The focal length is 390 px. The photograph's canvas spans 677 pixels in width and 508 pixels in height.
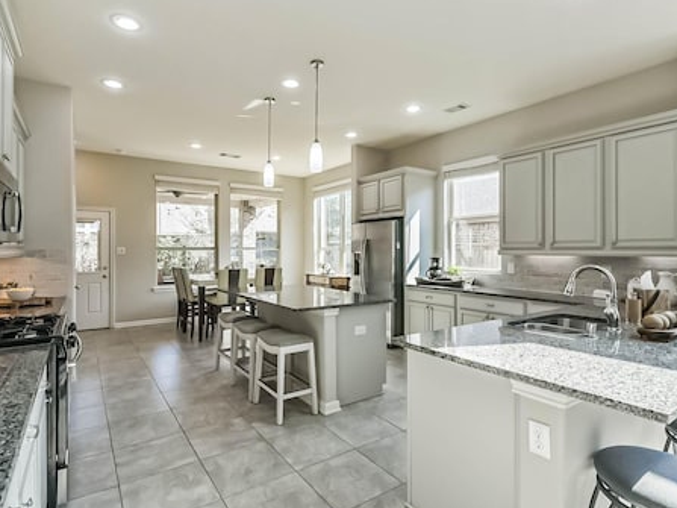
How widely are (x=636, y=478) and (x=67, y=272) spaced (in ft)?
13.6

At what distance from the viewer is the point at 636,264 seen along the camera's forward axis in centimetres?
356

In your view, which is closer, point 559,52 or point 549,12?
point 549,12

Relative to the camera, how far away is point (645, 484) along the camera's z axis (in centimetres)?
131

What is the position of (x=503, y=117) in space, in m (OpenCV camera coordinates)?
(1.90, -1.59, 4.51)

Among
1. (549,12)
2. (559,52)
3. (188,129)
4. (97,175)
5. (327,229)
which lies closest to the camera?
(549,12)

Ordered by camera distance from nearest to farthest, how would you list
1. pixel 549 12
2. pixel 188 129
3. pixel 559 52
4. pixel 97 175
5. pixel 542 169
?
pixel 549 12 → pixel 559 52 → pixel 542 169 → pixel 188 129 → pixel 97 175

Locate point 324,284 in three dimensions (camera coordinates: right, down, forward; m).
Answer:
(-0.28, 0.55, 7.25)

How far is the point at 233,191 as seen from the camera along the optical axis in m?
7.42

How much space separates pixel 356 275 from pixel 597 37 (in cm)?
380

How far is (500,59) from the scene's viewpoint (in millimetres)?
3175

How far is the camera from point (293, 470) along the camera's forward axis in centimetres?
244

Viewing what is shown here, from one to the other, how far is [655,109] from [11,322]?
5.07 m

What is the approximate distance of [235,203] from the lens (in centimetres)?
753

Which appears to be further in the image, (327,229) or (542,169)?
(327,229)

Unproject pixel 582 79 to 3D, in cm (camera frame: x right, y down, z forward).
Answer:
(223, -161, 359)

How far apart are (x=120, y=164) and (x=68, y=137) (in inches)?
121

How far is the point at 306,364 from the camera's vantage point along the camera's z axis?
3.60 meters

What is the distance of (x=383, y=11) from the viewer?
246 cm

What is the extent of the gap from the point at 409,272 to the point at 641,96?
9.59 feet

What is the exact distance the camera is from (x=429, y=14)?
98.8 inches

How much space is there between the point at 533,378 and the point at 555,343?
56 cm

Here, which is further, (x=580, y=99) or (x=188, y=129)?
(x=188, y=129)
